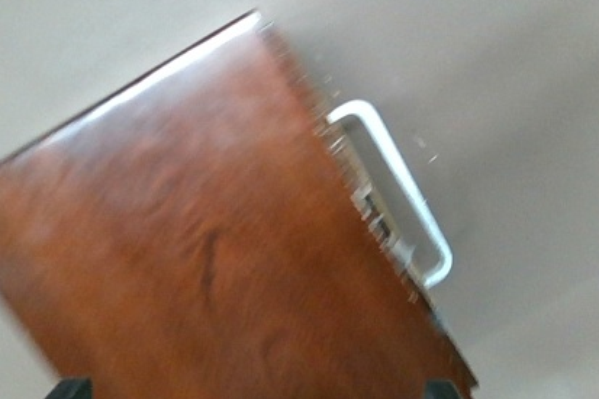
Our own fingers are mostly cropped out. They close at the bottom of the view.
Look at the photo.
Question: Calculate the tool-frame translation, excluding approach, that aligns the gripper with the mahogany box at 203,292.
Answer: left 55 millimeters, down 37 millimeters

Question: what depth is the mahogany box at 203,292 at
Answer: approximately 399 millimeters

